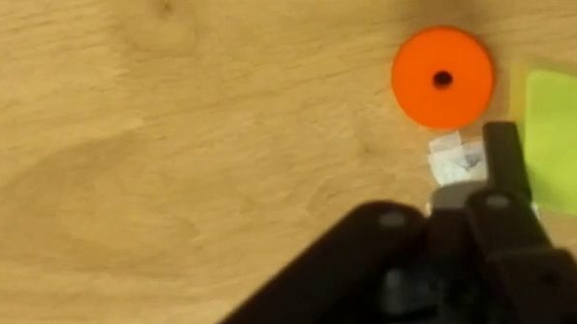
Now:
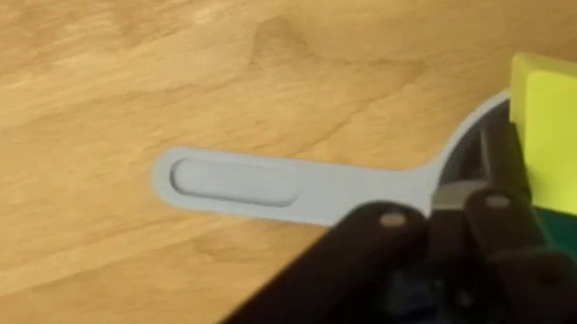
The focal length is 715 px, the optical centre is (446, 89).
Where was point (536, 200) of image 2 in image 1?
moved
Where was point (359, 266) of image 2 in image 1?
on the gripper
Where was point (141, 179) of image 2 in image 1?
out of view
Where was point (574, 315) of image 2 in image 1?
on the gripper
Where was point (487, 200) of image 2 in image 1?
on the gripper
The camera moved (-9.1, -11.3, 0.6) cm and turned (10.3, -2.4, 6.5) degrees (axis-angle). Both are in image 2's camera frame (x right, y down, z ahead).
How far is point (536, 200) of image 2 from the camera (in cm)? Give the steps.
Match in image 1: it moved, so can't triangulate
Depth by eye ≈ 14.8 cm
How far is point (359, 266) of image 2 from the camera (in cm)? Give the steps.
Match in image 1: it moves with the camera, so can't triangulate
Depth by eye ≈ 10.6 cm
